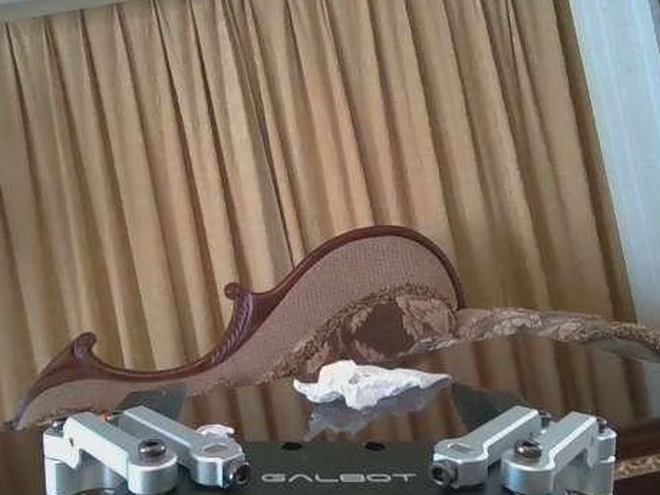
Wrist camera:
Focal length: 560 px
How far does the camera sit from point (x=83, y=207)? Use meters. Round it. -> 2.50
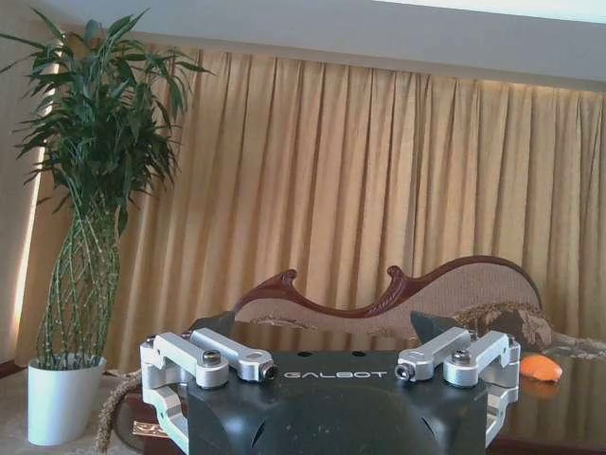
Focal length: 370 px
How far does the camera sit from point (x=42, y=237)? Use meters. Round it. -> 2.49
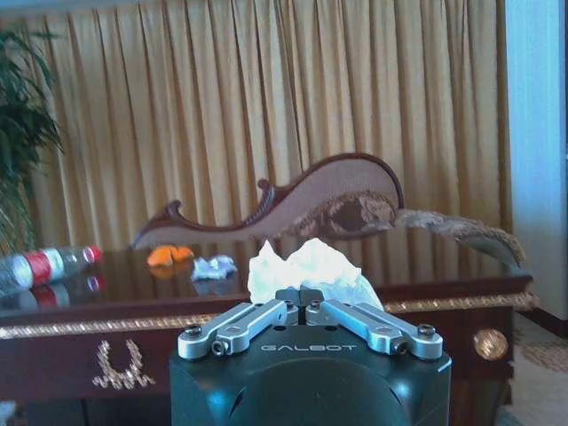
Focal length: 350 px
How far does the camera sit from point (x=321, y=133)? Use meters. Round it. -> 2.62
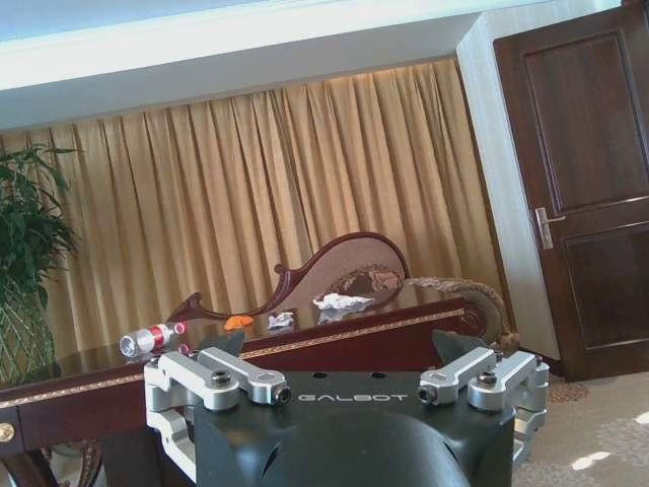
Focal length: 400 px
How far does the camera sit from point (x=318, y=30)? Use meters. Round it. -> 2.35
